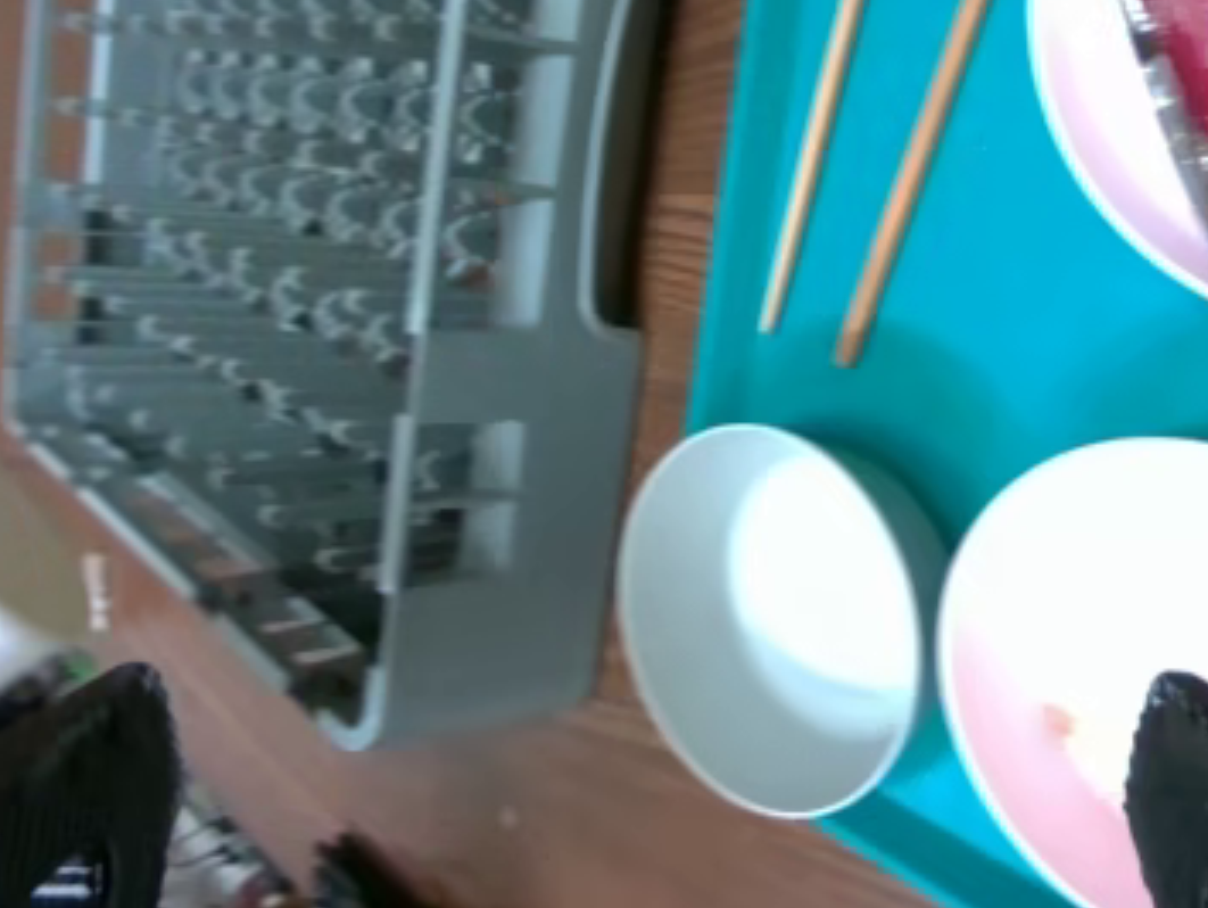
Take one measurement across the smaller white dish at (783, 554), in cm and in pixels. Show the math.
Real size ≈ 11.9 cm
Edge pixels: (751, 810), (796, 437)
Apparent size = √((796 - 751)² + (810 - 437)²) = 376 px
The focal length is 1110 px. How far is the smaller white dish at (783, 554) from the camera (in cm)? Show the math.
Depth = focal length × real size / apparent size = 1110 × 11.9 / 376 = 35.1 cm
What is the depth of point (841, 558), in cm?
37.0
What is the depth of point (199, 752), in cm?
76.0
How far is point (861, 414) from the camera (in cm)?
37.3
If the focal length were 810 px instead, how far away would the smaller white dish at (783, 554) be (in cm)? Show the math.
Depth = focal length × real size / apparent size = 810 × 11.9 / 376 = 25.6 cm
